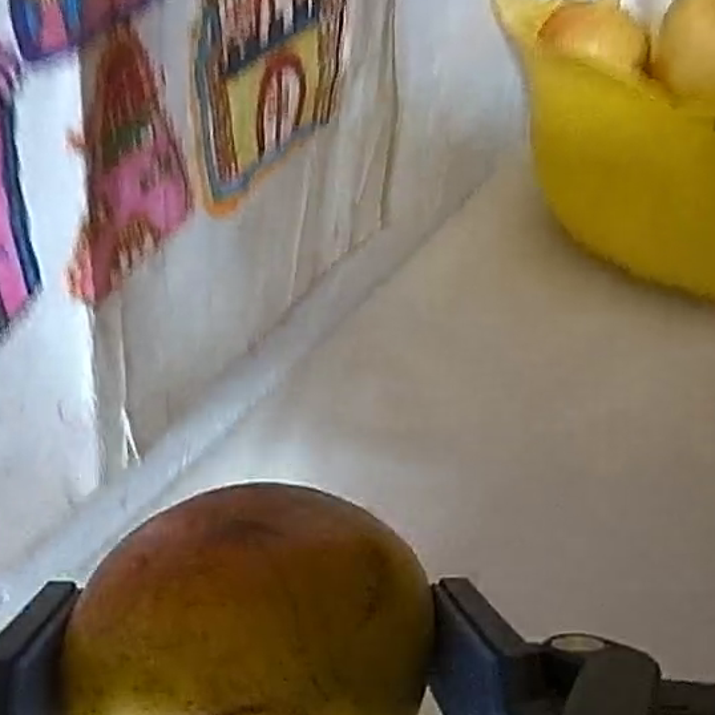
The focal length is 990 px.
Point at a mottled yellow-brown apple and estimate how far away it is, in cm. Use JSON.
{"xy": [246, 659], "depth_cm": 11.2}
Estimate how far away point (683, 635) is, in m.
0.238
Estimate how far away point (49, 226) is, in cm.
19.6
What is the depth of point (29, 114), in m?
0.182
